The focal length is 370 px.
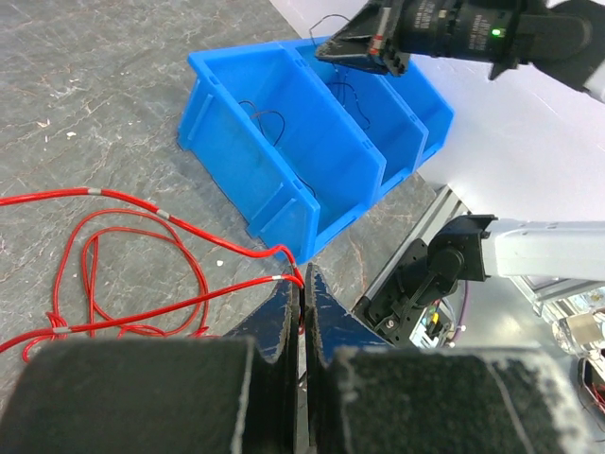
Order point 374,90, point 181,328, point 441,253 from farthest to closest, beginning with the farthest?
point 374,90, point 441,253, point 181,328

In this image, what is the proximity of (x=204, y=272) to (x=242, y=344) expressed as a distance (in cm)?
37.2

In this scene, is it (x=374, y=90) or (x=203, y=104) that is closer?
(x=203, y=104)

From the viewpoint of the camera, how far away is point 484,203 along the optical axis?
2.435 ft

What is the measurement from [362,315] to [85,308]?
31.3 cm

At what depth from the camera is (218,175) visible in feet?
1.444

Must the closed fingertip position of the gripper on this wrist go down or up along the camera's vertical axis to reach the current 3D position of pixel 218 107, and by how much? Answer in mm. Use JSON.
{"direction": "up", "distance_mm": 143}

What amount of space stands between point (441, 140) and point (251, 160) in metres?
0.447

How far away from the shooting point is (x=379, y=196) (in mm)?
515

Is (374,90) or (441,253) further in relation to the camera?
(374,90)

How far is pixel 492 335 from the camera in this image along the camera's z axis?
0.606m

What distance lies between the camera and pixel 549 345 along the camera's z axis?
27.13 inches

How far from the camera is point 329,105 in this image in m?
0.461

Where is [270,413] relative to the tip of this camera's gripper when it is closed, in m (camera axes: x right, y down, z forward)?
(-0.003, 0.007, -0.097)

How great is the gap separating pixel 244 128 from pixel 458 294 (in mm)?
446

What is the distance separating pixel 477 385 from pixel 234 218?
424 millimetres

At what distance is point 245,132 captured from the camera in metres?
0.373

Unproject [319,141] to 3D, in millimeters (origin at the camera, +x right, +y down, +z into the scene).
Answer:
(14, -114, 491)

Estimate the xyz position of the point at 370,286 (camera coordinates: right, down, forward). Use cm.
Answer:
(8.5, 8.0, 51.3)

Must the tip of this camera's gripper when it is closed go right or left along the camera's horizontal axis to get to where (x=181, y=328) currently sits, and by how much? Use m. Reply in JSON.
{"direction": "left", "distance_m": 0.118}

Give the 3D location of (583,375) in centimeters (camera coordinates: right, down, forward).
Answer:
(51.1, 27.3, 68.1)

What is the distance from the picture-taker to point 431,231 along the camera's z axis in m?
0.655

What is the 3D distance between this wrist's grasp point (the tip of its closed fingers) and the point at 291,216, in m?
0.240

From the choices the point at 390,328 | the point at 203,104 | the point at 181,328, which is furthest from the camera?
the point at 390,328

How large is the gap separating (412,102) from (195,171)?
45.3 centimetres

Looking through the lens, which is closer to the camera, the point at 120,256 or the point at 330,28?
the point at 120,256

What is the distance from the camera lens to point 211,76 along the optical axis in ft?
1.212
